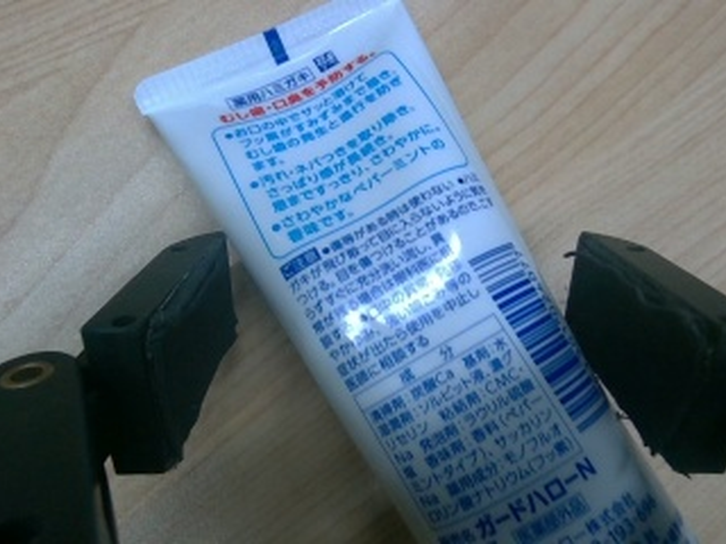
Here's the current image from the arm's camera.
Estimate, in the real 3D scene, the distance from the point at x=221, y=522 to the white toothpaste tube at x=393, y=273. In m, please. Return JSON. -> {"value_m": 0.063}
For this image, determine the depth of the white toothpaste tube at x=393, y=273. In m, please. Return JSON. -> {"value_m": 0.084}
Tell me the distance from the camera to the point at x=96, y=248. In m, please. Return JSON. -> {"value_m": 0.103}
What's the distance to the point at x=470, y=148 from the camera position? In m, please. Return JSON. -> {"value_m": 0.099}
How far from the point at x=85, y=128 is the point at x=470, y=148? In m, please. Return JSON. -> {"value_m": 0.082}
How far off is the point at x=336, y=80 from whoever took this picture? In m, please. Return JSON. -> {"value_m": 0.105}
